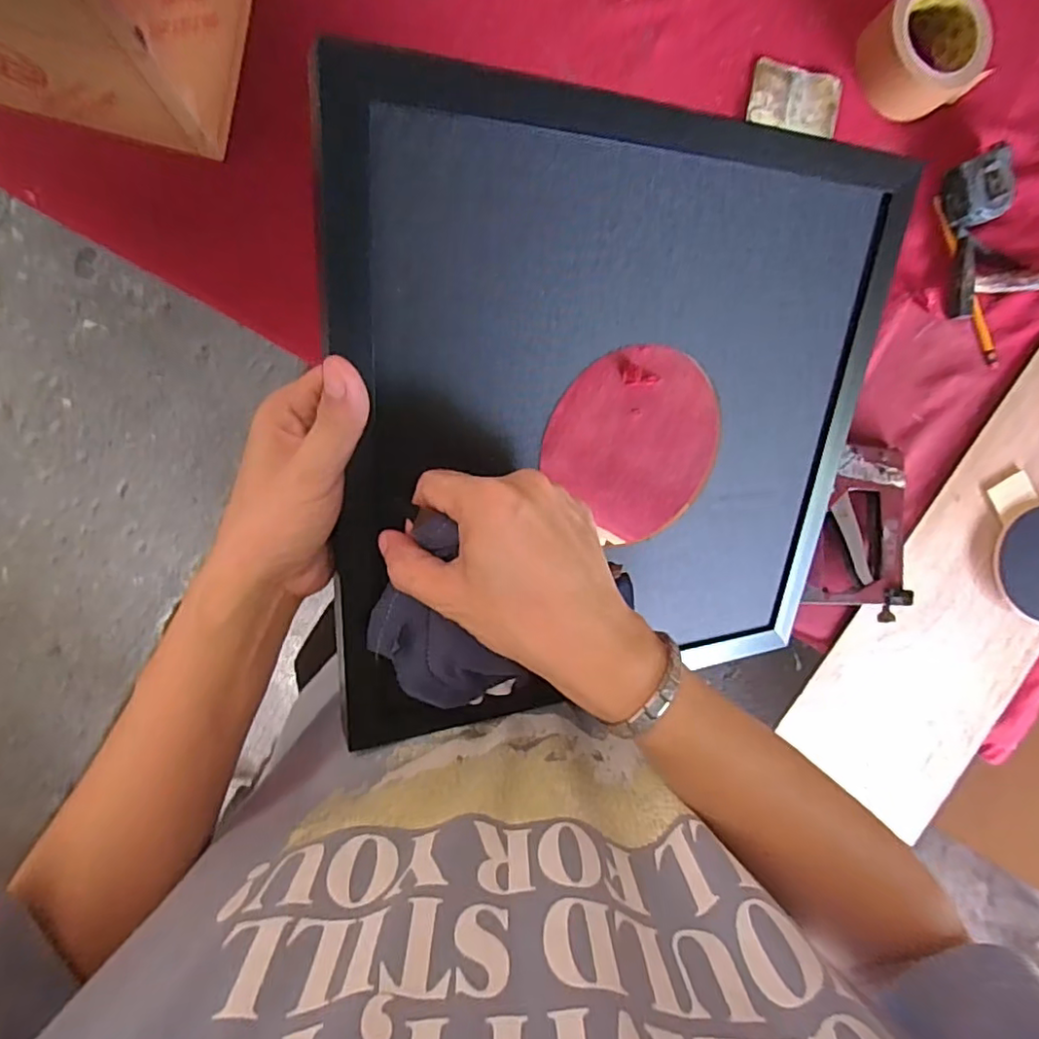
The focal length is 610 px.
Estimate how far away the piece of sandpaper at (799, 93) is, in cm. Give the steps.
Edges: (750, 87), (840, 106)
Actual span ≈ 8.9 cm
Apparent span = sqrt((840 - 750)^2 + (106 - 87)^2) = 92 px
Depth = focal length * actual span / apparent span = 610 * 8.9 / 92 = 59.0 cm
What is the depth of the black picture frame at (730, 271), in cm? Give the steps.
Edges: (368, 44), (368, 750)
Actual span ≈ 41.6 cm
Apparent span = 750 - 44 = 706 px
Depth = focal length * actual span / apparent span = 610 * 41.6 / 706 = 35.9 cm
